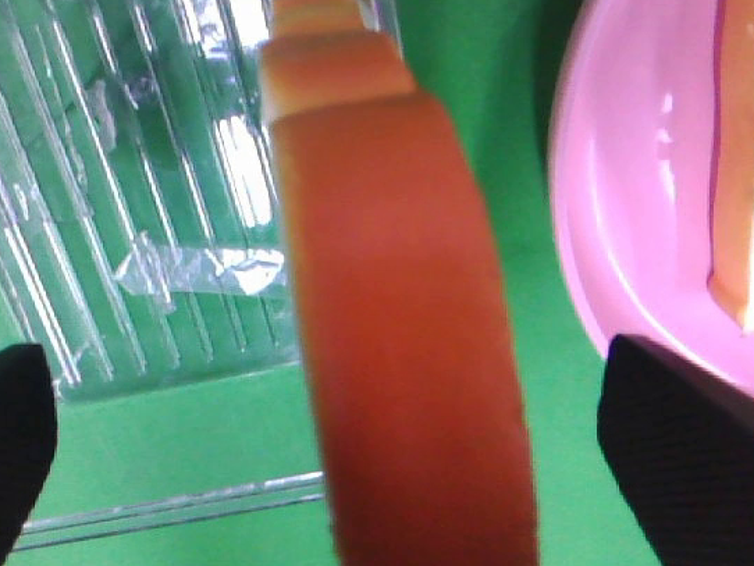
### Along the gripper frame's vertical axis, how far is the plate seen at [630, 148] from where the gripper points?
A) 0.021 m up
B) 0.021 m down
A)

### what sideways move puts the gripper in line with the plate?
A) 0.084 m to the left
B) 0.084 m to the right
B)

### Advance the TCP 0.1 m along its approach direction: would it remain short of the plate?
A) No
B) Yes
A)

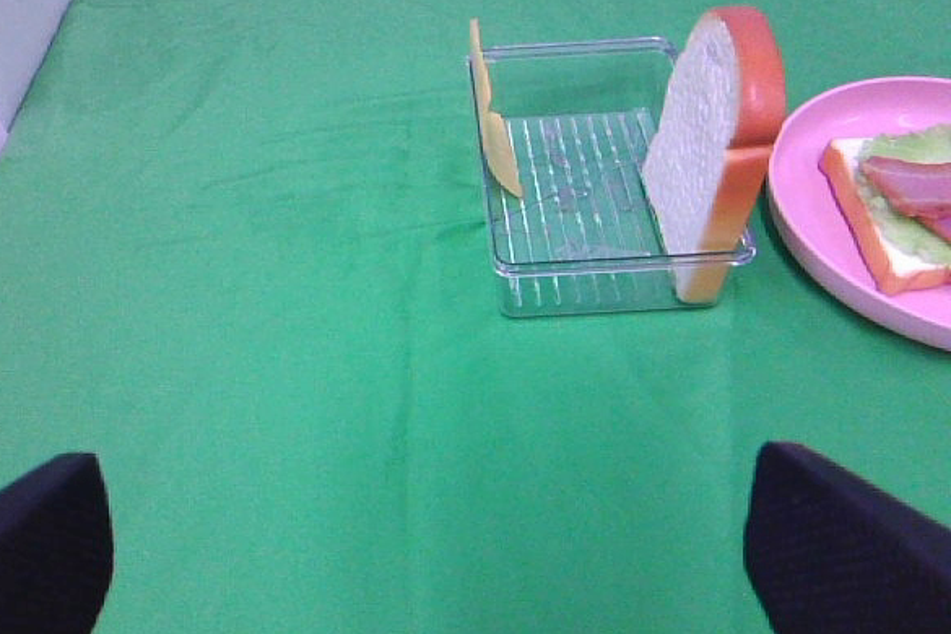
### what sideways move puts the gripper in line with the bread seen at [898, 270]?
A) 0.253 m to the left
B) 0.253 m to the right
B)

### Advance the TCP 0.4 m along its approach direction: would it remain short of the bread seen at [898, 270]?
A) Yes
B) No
B)

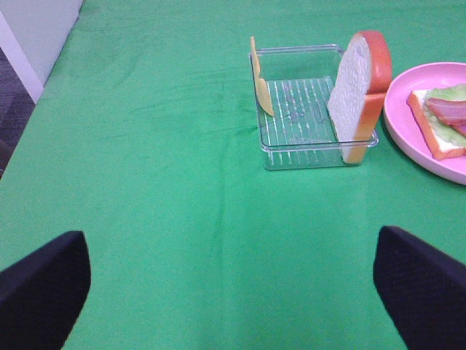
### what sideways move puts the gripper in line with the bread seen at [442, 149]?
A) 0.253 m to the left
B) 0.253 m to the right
B)

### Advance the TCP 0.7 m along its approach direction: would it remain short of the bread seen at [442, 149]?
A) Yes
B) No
B)

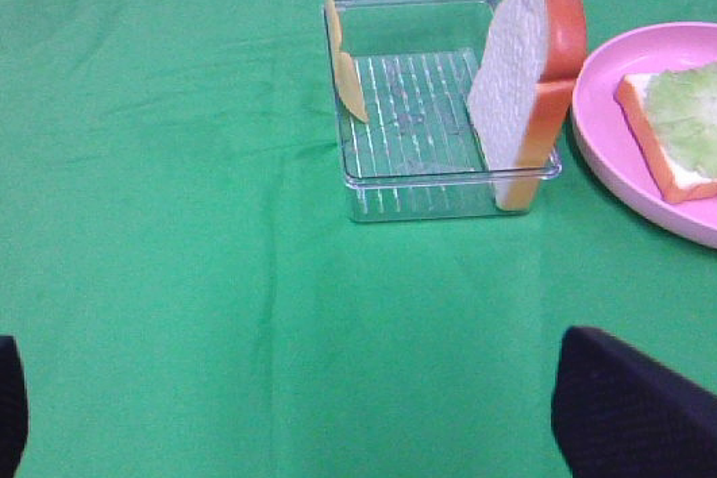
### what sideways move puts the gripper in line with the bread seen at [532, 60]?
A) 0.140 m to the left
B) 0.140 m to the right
B)

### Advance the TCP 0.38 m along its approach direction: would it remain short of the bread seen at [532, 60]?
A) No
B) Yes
A)

